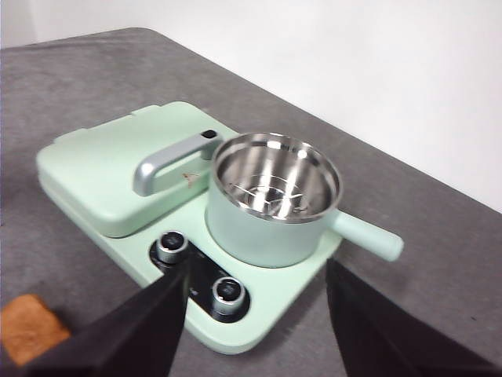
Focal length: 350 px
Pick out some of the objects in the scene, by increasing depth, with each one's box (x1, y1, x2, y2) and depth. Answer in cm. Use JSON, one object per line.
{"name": "brown block", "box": [1, 294, 71, 366], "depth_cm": 32.9}
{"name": "mint green toy stove", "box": [37, 102, 341, 354], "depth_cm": 42.8}
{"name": "mint green saucepan", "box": [134, 130, 403, 268], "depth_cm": 46.8}

